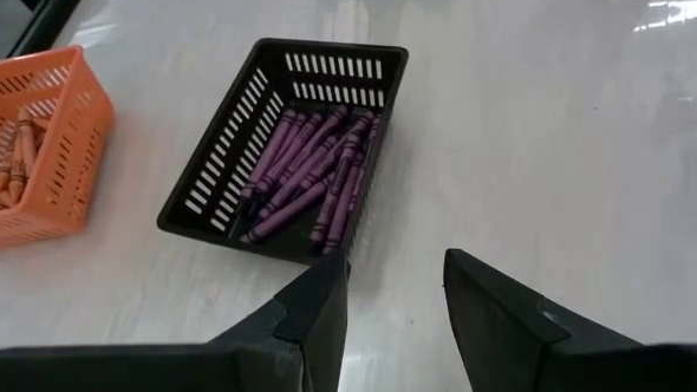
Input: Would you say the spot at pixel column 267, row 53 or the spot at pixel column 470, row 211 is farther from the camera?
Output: the spot at pixel column 267, row 53
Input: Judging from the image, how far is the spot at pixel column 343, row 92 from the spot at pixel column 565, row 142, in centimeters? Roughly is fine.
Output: 16 cm
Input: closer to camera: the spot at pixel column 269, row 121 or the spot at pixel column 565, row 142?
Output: the spot at pixel column 565, row 142
